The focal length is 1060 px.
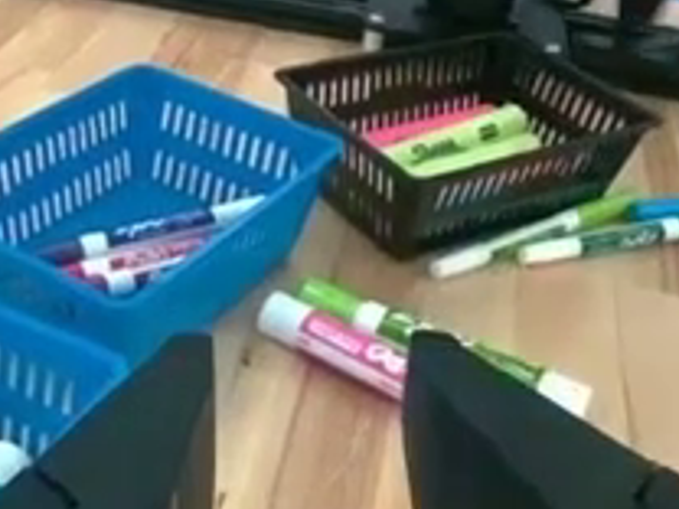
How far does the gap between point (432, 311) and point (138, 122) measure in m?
0.162

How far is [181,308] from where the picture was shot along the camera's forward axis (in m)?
0.386

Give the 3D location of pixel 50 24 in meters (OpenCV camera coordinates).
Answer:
(-0.183, -0.145, 0.645)

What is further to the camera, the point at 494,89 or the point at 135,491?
the point at 494,89

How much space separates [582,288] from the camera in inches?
19.31

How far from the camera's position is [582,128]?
55.4cm

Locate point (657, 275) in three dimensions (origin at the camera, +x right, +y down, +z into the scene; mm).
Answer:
(144, 9, 507)

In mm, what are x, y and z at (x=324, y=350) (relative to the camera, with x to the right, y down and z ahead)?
(-7, 36, 410)

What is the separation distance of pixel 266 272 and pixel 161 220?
0.060 metres

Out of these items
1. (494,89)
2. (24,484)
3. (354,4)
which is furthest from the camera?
(354,4)

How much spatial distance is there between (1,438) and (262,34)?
397 mm

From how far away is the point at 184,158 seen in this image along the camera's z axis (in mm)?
490

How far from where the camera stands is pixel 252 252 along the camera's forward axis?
42.4 centimetres

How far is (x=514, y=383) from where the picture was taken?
0.314 ft

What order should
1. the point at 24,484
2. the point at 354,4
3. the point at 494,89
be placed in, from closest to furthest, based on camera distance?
the point at 24,484 < the point at 494,89 < the point at 354,4

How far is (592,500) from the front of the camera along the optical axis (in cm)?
7.3

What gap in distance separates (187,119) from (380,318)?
0.452 ft

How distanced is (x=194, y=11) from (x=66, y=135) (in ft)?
0.852

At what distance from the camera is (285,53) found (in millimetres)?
658

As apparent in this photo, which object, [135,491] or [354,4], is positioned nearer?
[135,491]

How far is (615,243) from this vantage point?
51.8cm

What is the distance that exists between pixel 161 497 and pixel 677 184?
0.549 metres
